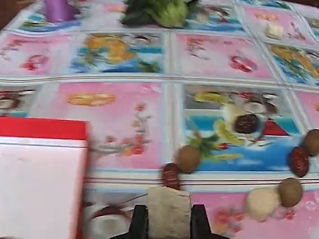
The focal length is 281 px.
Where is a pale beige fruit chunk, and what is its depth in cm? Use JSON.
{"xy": [169, 222], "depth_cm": 10.9}
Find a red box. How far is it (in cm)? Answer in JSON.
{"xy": [79, 135], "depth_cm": 23.4}
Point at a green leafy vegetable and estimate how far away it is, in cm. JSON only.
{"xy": [166, 3], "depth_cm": 40.7}
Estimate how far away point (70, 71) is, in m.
0.338
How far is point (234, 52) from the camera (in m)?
0.394
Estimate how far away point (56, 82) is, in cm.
31.9
